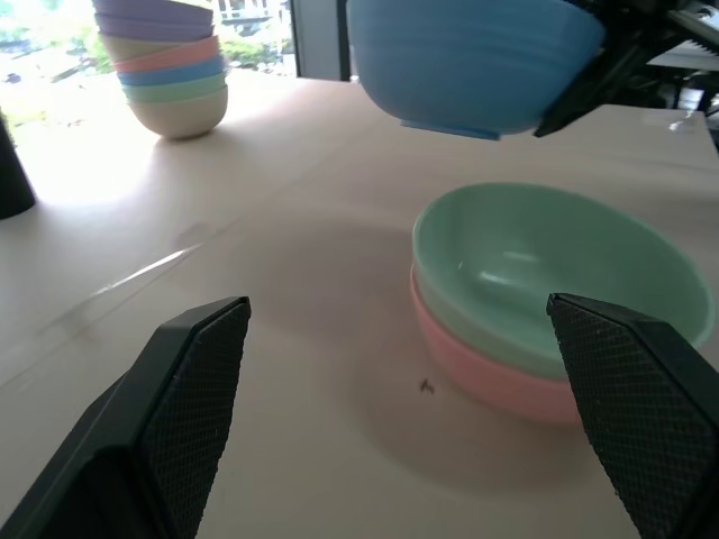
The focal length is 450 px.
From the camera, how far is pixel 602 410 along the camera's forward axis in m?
0.081

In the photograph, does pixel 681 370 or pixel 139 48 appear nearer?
pixel 681 370

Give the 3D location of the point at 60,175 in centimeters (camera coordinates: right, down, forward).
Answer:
(-33.7, -10.7, 48.8)

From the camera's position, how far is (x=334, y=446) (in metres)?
0.205

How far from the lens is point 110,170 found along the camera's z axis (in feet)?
1.634

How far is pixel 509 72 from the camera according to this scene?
0.652ft

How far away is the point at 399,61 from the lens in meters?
0.209

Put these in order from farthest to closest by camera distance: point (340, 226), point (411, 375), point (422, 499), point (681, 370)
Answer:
point (340, 226)
point (411, 375)
point (422, 499)
point (681, 370)

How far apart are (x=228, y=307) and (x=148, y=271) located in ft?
0.883

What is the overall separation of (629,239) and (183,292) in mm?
274

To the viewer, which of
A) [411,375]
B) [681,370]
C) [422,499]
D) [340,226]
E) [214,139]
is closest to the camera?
[681,370]

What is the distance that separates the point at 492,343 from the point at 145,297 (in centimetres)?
24.1

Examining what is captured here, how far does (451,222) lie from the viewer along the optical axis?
0.249 m

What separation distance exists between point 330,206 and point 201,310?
31.8 centimetres

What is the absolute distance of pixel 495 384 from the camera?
183 mm

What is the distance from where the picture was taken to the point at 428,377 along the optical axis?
0.235 meters

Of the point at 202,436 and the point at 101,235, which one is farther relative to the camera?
the point at 101,235

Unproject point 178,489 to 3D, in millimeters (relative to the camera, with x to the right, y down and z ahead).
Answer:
(-27, 32, 65)

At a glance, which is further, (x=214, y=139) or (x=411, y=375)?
(x=214, y=139)

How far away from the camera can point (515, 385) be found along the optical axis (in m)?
0.177

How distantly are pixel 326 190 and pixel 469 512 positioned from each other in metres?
0.315

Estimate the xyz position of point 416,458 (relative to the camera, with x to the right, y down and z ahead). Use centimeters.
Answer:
(2.4, 8.4, 19.9)
